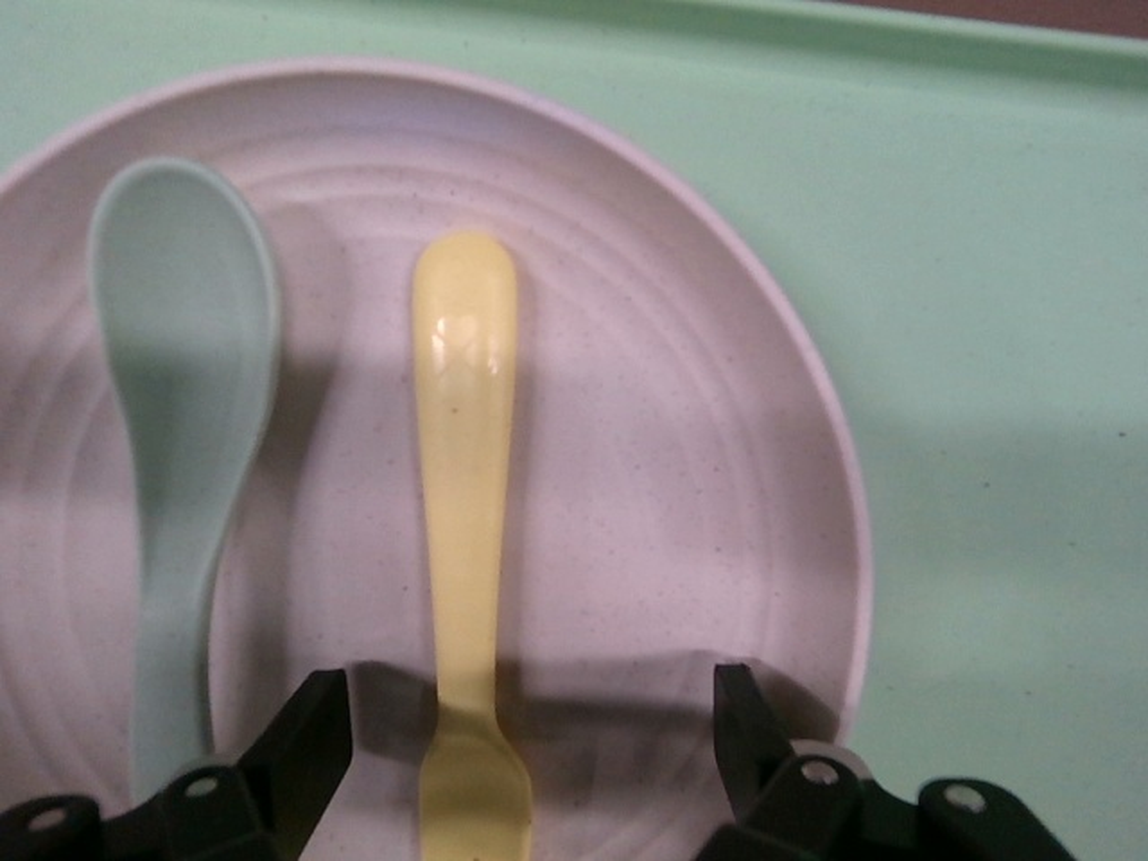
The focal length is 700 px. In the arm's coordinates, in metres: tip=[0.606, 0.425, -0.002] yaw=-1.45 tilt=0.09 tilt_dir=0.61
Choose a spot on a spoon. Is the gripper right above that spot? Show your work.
Spoon: at (185, 296)
Where the gripper would land: (532, 686)
Error right in the image ≈ -0.062 m
Error up in the image ≈ 0.088 m
Image right, in the arm's axes = (cos(yaw), sin(yaw)) = (cos(-1.45), sin(-1.45)) = (0.121, -0.993)
Image up, in the arm's axes = (-sin(yaw), cos(yaw)) = (0.993, 0.121)
Move = error right * image right + error up * image up = -0.062 * (0.121, -0.993) + 0.088 * (0.993, 0.121) = (0.080, 0.072) m
Goal = tip + move = (0.606, 0.425) + (0.080, 0.072) = (0.686, 0.497) m
Distance to move = sqrt(0.080^2 + 0.072^2) = 0.108 m
Lined up (within 0.02 m)? 0.108 >= 0.02, so no
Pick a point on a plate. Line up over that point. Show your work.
Plate: at (687, 528)
Where the gripper would land: (532, 686)
Error right in the image ≈ 0.036 m
Error up in the image ≈ 0.039 m
Image right, in the arm's axes = (cos(yaw), sin(yaw)) = (cos(-1.45), sin(-1.45)) = (0.121, -0.993)
Image up, in the arm's axes = (-sin(yaw), cos(yaw)) = (0.993, 0.121)
Move = error right * image right + error up * image up = 0.036 * (0.121, -0.993) + 0.039 * (0.993, 0.121) = (0.043, -0.031) m
Goal = tip + move = (0.606, 0.425) + (0.043, -0.031) = (0.649, 0.394) m
Distance to move = sqrt(0.043^2 + (-0.031)^2) = 0.053 m
Lined up already (within 0.02 m)? 0.053 >= 0.02, so no
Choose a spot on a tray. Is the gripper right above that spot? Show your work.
Tray: at (930, 174)
Where the gripper would land: (532, 686)
Error right in the image ≈ 0.090 m
Error up in the image ≈ 0.116 m
Image right, in the arm's axes = (cos(yaw), sin(yaw)) = (cos(-1.45), sin(-1.45)) = (0.121, -0.993)
Image up, in the arm's axes = (-sin(yaw), cos(yaw)) = (0.993, 0.121)
Move = error right * image right + error up * image up = 0.090 * (0.121, -0.993) + 0.116 * (0.993, 0.121) = (0.126, -0.075) m
Goal = tip + move = (0.606, 0.425) + (0.126, -0.075) = (0.732, 0.350) m
Distance to move = sqrt(0.126^2 + (-0.075)^2) = 0.147 m
Lined up (within 0.02 m)? 0.147 >= 0.02, so no
